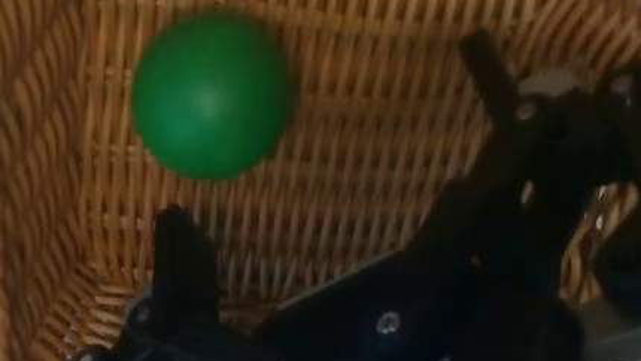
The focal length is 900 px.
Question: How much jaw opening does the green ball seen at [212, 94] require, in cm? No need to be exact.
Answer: 5 cm.

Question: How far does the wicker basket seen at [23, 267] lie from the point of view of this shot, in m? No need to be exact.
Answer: 0.27 m.

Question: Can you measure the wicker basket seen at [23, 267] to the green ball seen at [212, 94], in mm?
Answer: 79 mm.

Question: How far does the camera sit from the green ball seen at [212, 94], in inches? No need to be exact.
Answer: 9 in.

